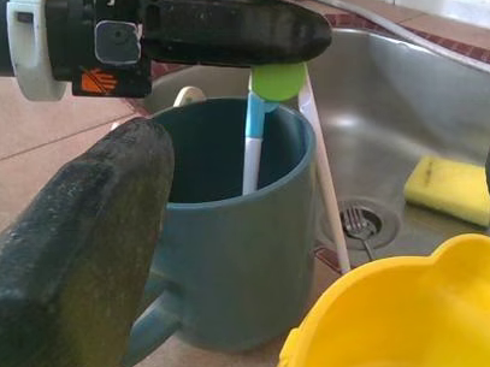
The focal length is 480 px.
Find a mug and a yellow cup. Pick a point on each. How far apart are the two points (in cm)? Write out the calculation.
Mug: at (232, 265), depth ≈ 17.7 cm
Yellow cup: at (436, 333), depth ≈ 15.6 cm
Offset in the image plane ≈ 7.1 cm
Depth offset = 17.7 − 15.6 = 2.1 cm
Straight-line distance = √(offset in the image plane² + depth offset²) = √(7.1² + 2.1²) = 7.4 cm
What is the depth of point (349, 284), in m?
0.132
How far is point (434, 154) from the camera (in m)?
0.597
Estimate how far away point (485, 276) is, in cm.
16.5
